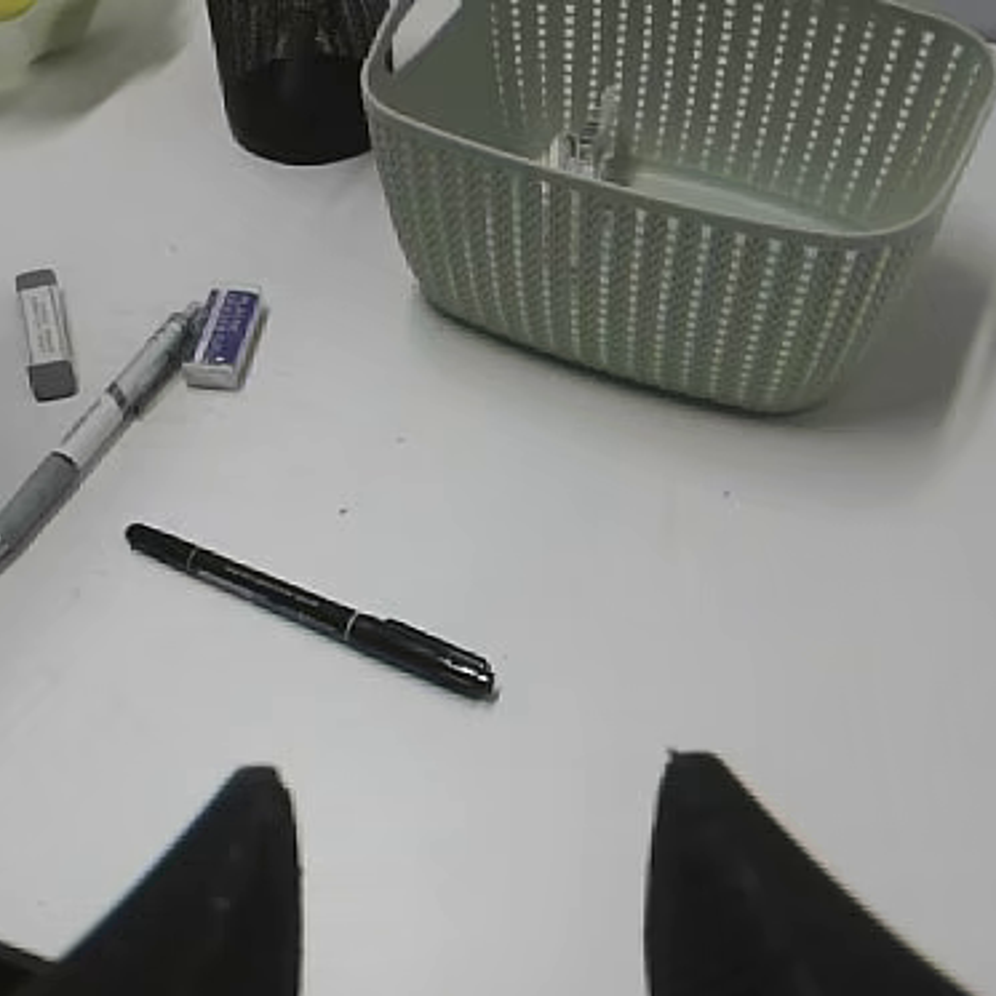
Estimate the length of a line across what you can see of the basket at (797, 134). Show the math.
Physical size ≈ 18.8 cm
Edges: (388, 205), (946, 205)
Apparent size = 946 - 388 = 558 px
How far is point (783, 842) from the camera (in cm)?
10.2
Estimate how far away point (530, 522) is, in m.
0.438
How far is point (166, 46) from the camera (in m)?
0.626
